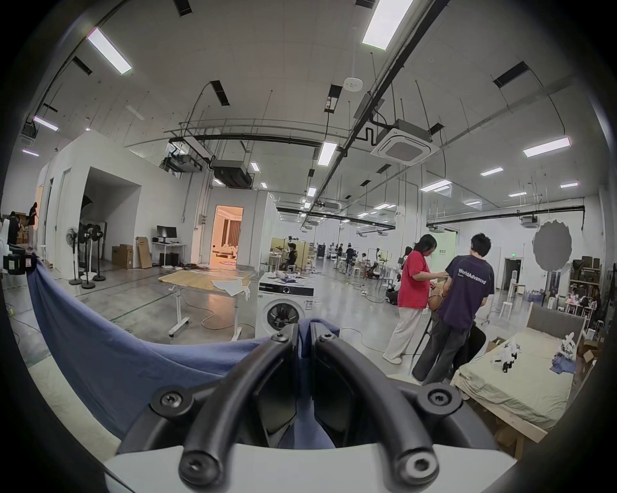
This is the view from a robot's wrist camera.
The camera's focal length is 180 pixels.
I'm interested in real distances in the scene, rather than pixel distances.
Q: what is distance between pixel (151, 272) and pixel (160, 168)
A: 11.1 feet
Q: How much distance separates the camera from pixel (383, 358)?
A: 6.3 feet
Q: How far is it from pixel (377, 300) over to pixel (398, 123)?
A: 14.1 feet
Q: Judging by depth only, is pixel (398, 123) nearer to the viewer than pixel (160, 168)? Answer yes or no.
A: yes
Q: Looking at this photo, would you say pixel (317, 146) is nearer to the camera than pixel (233, 262)? Answer yes or no.
A: yes
Q: How far off is pixel (383, 358) from pixel (233, 262)?
A: 20.7 feet
Q: I'd like the distance from the camera to pixel (377, 300).
A: 15.6 feet
